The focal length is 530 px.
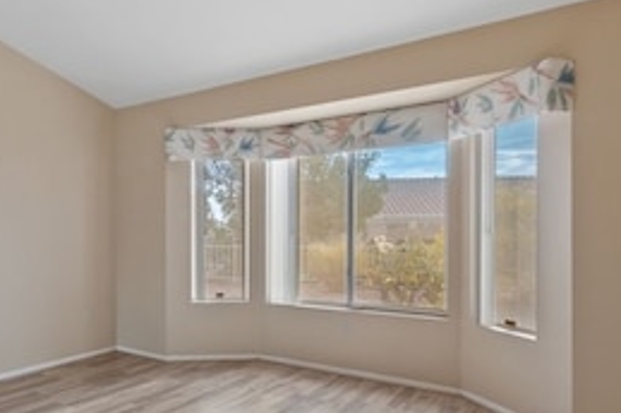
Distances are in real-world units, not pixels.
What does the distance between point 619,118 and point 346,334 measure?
2.29 metres

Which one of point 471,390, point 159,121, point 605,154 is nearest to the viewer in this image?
point 605,154

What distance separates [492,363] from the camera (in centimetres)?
378

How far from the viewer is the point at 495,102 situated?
349 centimetres

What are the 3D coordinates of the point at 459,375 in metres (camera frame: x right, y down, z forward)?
(0.94, 1.19, 4.06)

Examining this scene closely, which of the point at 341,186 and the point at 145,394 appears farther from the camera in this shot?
the point at 341,186

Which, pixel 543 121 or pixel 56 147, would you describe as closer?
pixel 543 121

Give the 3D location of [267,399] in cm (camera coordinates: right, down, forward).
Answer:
(-35, 134, 366)

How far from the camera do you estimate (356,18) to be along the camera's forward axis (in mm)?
3492

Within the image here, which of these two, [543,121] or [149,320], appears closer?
[543,121]

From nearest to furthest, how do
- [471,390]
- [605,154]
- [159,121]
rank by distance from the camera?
[605,154] < [471,390] < [159,121]

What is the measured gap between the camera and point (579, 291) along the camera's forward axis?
3195mm

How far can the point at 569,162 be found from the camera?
3.26 m

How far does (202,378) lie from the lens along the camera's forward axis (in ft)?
13.4

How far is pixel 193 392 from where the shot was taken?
12.2 ft

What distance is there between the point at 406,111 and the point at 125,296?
2.89 m

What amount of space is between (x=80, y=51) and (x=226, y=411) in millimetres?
2911

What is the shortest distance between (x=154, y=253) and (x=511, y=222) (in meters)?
2.76

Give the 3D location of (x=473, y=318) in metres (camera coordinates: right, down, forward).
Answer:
(1.00, 0.76, 3.95)

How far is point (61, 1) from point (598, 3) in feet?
10.2

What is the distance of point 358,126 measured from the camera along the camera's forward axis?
14.2ft

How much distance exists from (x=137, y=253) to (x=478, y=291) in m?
2.77

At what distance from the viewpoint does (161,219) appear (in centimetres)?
459
